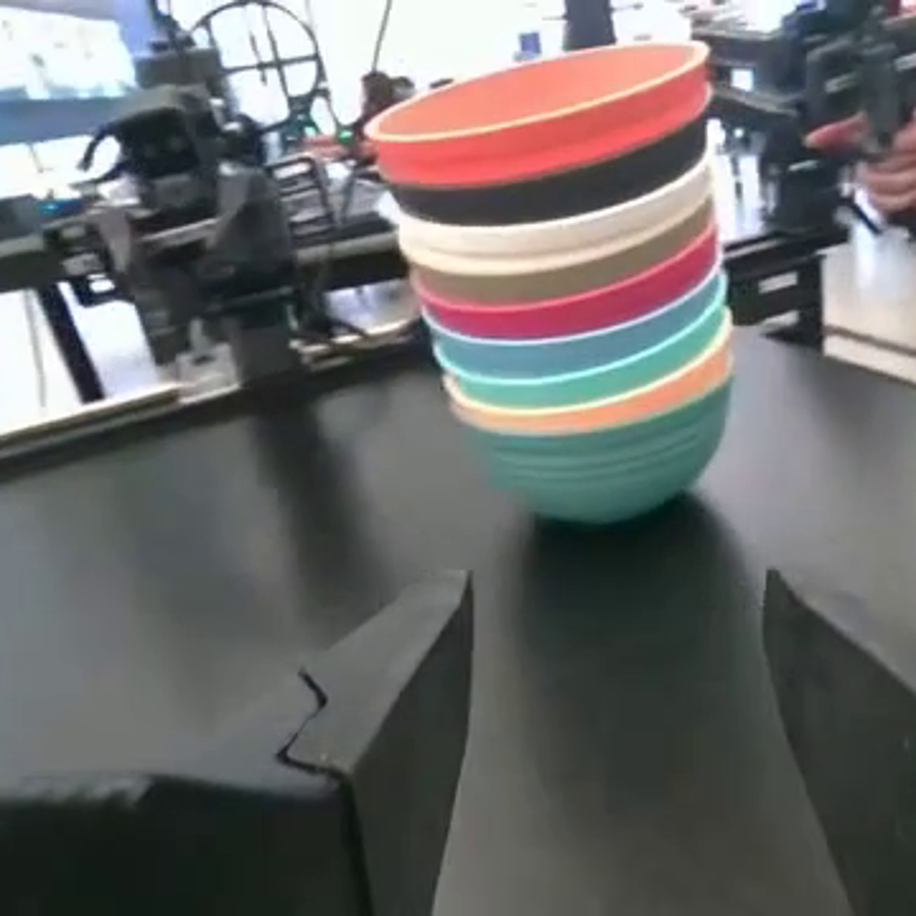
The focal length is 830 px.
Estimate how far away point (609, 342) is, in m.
0.349
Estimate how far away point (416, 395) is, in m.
0.681
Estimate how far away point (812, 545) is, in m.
0.391
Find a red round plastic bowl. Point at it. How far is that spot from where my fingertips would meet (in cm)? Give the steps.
Where the fingertips would meet: pixel (624, 611), depth ≈ 11.0 cm
Red round plastic bowl: pixel (510, 125), depth ≈ 30.3 cm
Ahead = object depth − fingertip depth = 30.3 − 11.0 = 19.3 cm
Right of the fingertips ≈ -2.4 cm
Down from the fingertips ≈ -14.5 cm
Distance = √(ahead² + right² + down²) = √(19.3² + (-2.4)² + (-14.5)²) = 24.3 cm
